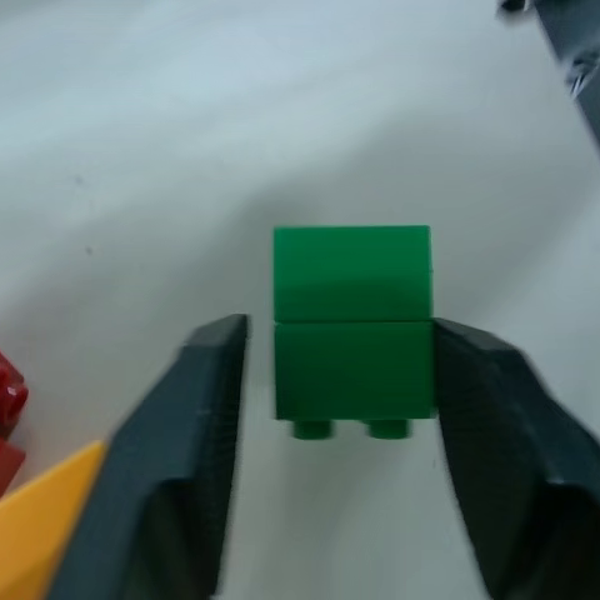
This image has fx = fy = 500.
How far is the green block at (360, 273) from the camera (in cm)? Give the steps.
True span: about 3.1 cm
Opposite edges: (273, 275), (430, 273)
Span in pixels = sqrt((430 - 273)^2 + (275 - 273)^2) = 157 px
Depth = focal length * true span / span in pixels = 500 * 3.1 / 157 = 9.9 cm
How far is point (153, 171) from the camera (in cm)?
15.8
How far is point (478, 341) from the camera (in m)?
0.09
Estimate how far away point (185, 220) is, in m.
0.15
